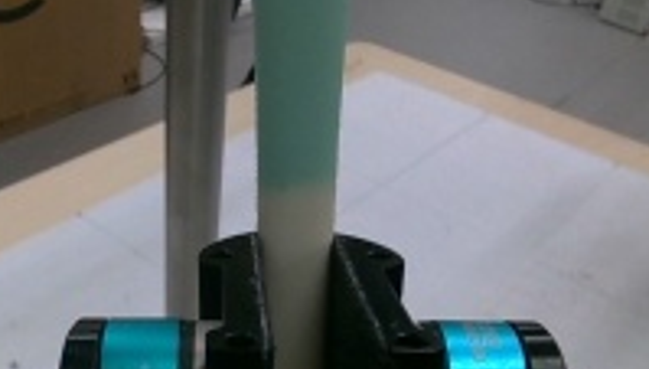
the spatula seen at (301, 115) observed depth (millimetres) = 90
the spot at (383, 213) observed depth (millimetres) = 563
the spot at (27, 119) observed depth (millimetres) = 1815
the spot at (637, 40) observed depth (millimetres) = 2968
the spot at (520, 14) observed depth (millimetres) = 3061
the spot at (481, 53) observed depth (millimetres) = 2632
